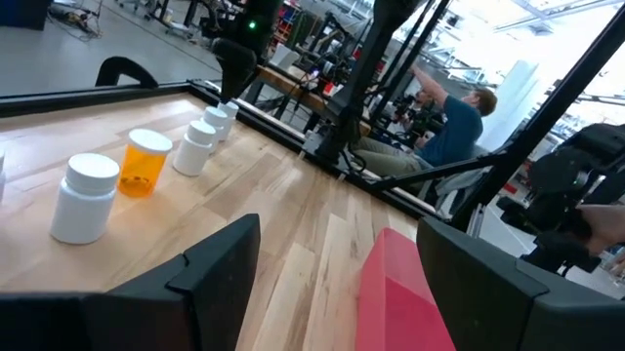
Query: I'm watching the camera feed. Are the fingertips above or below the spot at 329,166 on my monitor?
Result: below
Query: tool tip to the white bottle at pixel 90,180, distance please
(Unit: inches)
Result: ~9.1 inches
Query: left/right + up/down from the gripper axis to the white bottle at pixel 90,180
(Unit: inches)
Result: 7.3 inches to the left / 1.2 inches down
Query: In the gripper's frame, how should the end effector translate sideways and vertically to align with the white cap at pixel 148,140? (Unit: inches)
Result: 7.5 inches to the left / 0.9 inches down
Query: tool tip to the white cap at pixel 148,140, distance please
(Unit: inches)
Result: ~11.9 inches
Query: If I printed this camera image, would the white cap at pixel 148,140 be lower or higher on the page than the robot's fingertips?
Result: higher
